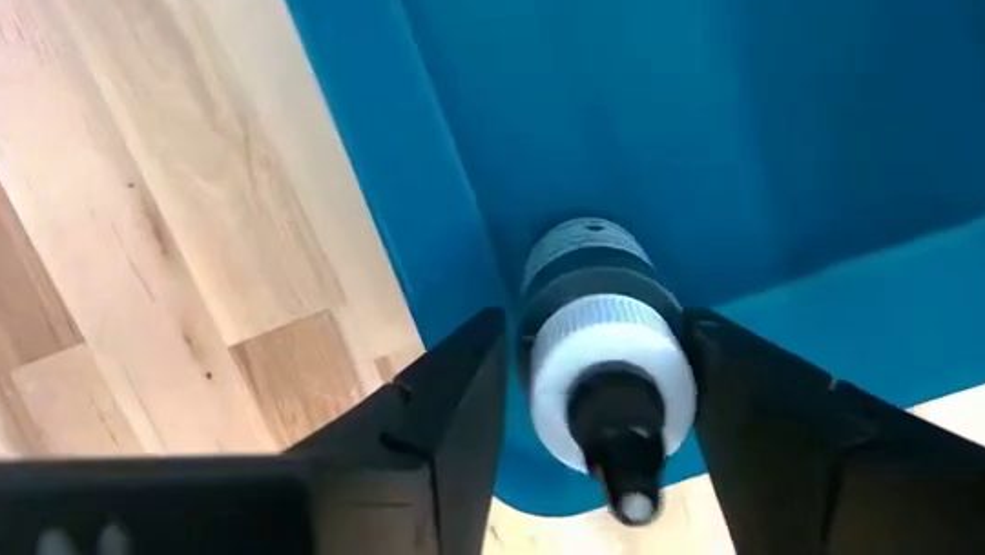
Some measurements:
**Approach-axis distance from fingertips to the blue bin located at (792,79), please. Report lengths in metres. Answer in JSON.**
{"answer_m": 0.084}

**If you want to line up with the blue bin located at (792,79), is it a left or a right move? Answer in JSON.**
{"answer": "right"}

